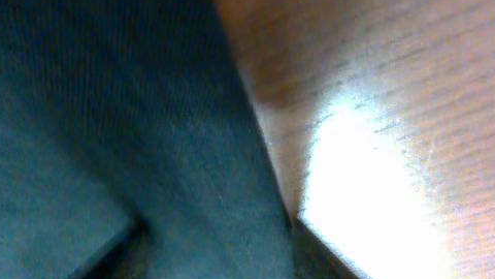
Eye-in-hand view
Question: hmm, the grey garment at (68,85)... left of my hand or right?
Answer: left

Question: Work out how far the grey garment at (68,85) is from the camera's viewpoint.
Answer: about 66 millimeters

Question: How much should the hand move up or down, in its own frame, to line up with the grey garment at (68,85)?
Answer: up 50 millimeters

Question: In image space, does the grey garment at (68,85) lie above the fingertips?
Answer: yes

